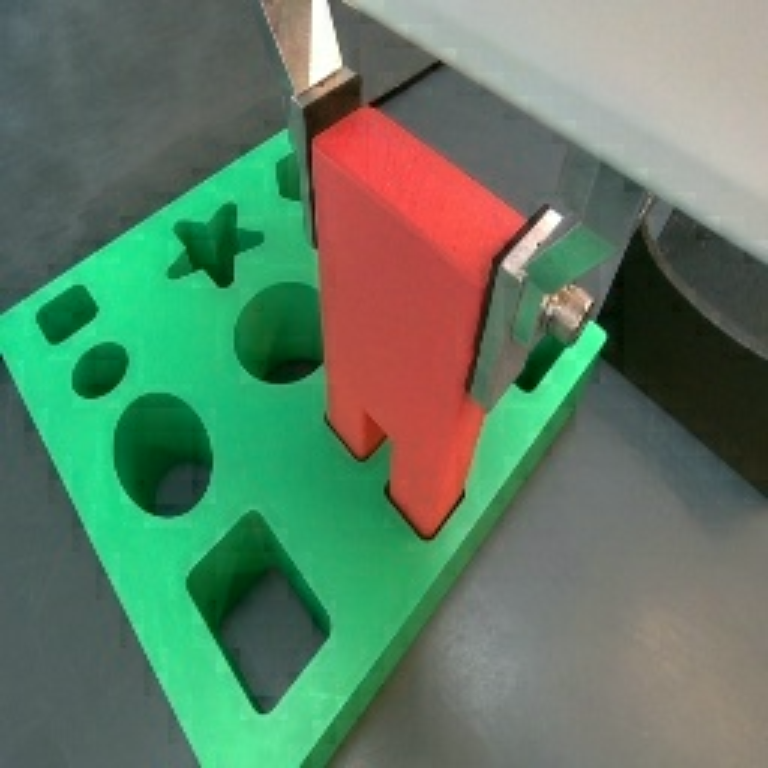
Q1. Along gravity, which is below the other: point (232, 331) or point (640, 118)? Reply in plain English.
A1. Of point (232, 331) and point (640, 118), point (232, 331) is lower.

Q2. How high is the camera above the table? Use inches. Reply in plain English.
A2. The lens's height over the table is 8.7 in.

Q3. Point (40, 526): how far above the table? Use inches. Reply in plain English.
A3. Measured up from the table, point (40, 526) is at 0.0 in.

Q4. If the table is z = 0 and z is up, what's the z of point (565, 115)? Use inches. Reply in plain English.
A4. Point (565, 115) is 7.4 in above the table.

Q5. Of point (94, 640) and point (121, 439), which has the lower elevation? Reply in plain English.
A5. Of point (94, 640) and point (121, 439), point (94, 640) is lower.

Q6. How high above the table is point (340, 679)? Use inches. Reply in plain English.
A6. Point (340, 679) is 1.8 in above the table.

